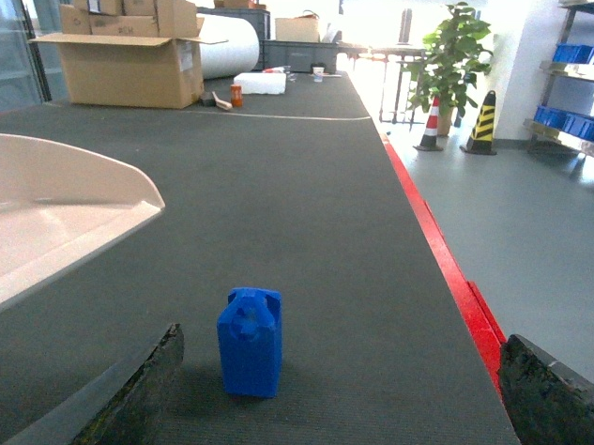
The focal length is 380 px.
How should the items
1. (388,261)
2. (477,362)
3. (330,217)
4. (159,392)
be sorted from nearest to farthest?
(159,392), (477,362), (388,261), (330,217)

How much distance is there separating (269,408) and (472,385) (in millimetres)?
186

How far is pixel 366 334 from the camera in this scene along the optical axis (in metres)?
0.395

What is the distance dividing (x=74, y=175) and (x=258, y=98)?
1.581 metres

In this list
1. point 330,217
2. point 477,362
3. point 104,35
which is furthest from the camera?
point 104,35

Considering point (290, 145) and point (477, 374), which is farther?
point (290, 145)

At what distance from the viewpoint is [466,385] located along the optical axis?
0.339 meters

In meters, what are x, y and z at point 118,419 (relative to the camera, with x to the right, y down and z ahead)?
(-0.033, 0.037, 0.070)

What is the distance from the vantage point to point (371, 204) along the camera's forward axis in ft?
2.382

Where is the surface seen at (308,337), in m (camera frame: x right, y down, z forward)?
(0.012, 0.120, 0.390)

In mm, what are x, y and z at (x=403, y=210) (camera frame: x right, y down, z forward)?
(199, -22, 702)

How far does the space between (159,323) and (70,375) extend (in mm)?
91

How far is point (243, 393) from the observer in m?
0.319

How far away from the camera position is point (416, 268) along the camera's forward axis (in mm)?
519

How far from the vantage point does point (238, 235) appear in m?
0.594

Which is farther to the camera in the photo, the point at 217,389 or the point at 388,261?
the point at 388,261

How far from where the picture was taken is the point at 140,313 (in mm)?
424

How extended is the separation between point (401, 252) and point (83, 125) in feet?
3.678

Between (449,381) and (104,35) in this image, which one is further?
(104,35)

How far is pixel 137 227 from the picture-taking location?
293mm

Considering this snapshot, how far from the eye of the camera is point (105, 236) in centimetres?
27.4

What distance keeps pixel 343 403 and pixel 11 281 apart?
0.850 ft

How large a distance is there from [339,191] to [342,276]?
1.059ft
